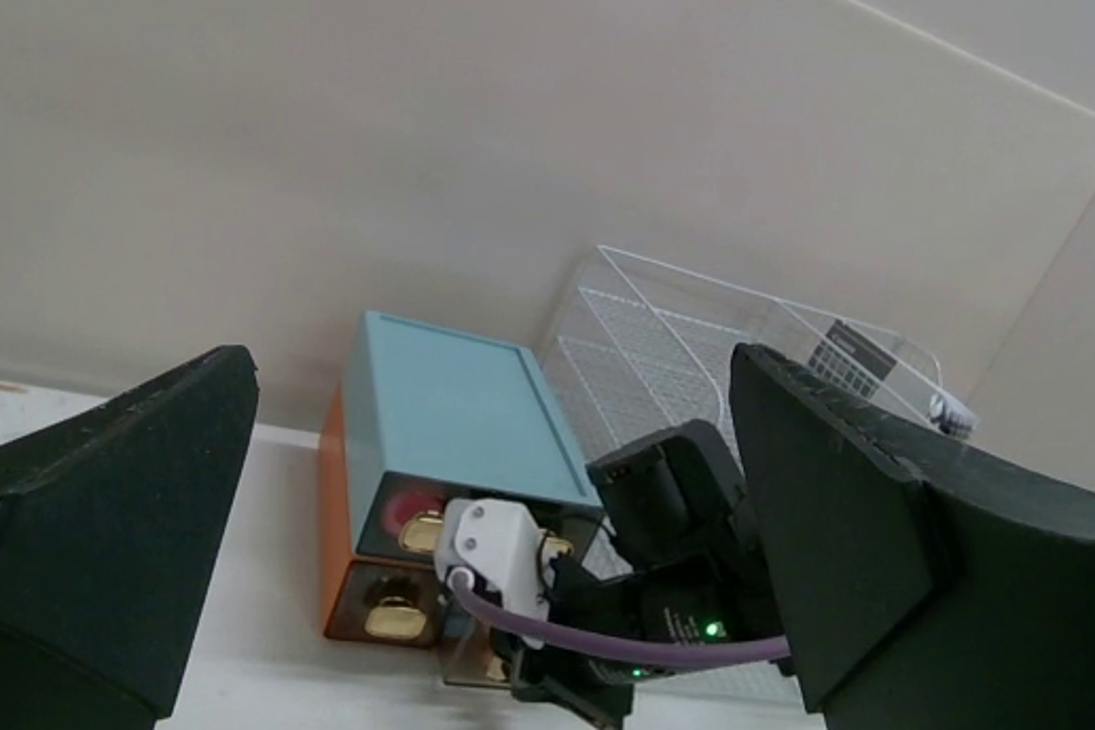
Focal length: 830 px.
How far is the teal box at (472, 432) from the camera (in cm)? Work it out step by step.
Physical size ≈ 17.3 cm
Endpoints: (345, 440), (569, 427)
Apparent size = sqrt((569 - 345)^2 + (440 - 427)^2) = 224 px
Distance from the camera = focal length * physical size / apparent size = 830 * 17.3 / 224 = 64.1 cm
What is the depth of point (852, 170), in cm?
84.9
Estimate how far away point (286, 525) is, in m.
0.654
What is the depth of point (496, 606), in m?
0.438
